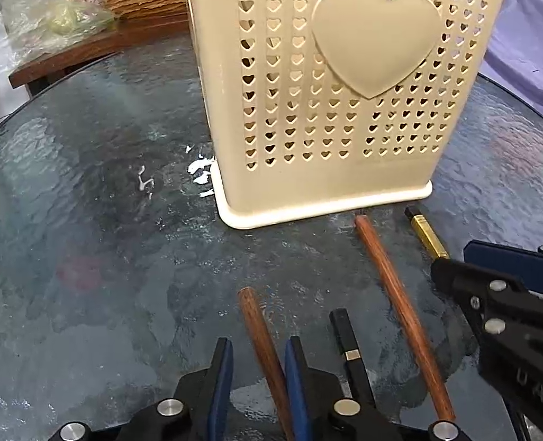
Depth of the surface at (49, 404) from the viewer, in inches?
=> About 4.1in from the camera.
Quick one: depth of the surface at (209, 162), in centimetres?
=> That's 21.2cm.
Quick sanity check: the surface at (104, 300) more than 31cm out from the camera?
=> No.
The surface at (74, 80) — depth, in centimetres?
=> Depth: 35.8cm.
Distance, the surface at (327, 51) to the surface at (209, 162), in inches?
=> Roughly 4.9in.
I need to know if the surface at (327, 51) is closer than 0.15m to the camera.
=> Yes.
